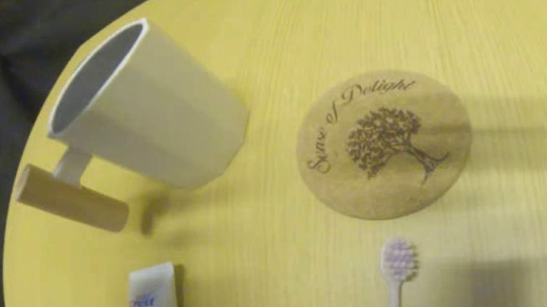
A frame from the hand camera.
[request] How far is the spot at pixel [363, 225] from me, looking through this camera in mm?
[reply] 154 mm, roughly.
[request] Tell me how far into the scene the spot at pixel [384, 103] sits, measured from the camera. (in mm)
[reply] Roughly 178 mm from the viewpoint.
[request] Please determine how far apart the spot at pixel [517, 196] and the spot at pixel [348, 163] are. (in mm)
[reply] About 87 mm apart.
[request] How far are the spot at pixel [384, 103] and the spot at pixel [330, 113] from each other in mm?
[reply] They're about 32 mm apart.
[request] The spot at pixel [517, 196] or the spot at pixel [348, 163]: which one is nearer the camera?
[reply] I'd say the spot at pixel [517, 196].
